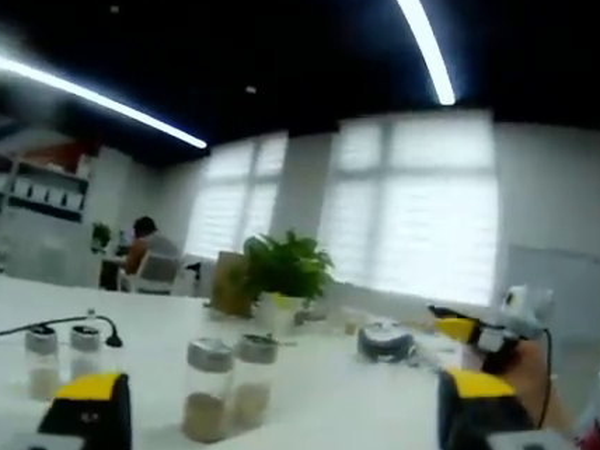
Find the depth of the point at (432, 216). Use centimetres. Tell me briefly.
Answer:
The depth is 243 cm.
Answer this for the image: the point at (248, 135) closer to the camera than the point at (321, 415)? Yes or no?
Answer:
no
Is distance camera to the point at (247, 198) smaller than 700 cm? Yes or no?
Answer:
yes
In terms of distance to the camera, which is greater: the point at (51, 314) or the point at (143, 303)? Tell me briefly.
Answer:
Looks like the point at (143, 303).
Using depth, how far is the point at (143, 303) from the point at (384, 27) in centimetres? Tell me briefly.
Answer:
Around 240 cm.
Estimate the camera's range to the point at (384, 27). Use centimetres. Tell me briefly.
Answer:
The depth is 184 cm.
